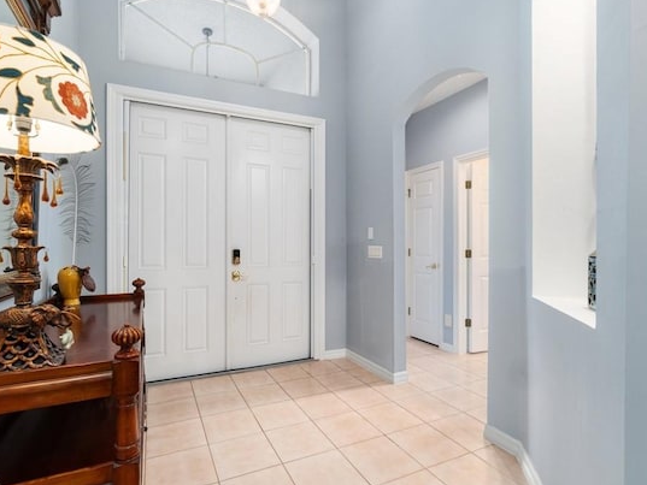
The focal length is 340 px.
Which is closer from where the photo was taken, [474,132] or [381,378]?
[381,378]

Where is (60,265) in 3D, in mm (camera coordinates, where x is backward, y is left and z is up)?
(-2135, 1735, -152)

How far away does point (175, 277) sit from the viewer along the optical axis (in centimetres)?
283

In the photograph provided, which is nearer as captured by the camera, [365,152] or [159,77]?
[159,77]

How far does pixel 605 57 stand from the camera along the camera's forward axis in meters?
1.07

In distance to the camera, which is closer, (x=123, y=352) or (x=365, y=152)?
(x=123, y=352)

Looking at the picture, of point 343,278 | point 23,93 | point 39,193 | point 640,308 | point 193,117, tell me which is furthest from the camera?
point 343,278

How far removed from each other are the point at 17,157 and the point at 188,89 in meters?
2.36

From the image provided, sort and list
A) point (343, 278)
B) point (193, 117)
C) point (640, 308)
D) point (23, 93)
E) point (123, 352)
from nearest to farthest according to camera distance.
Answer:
point (23, 93) < point (123, 352) < point (640, 308) < point (193, 117) < point (343, 278)

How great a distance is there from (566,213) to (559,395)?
0.83 meters

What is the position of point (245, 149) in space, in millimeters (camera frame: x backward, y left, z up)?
(-3099, 731, 854)

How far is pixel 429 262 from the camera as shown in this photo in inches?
164

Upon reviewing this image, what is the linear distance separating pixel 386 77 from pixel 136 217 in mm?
2405

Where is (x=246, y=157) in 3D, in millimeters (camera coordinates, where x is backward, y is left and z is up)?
(-3106, 722, 789)

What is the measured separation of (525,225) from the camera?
1.83 m

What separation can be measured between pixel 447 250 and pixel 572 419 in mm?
2717

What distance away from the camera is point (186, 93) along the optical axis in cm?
281

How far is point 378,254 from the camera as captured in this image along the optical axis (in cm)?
308

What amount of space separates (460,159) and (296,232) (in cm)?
195

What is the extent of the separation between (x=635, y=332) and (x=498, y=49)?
1.72 m

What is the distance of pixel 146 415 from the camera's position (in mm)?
2211

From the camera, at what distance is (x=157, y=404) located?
2377 millimetres

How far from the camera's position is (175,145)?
282 cm
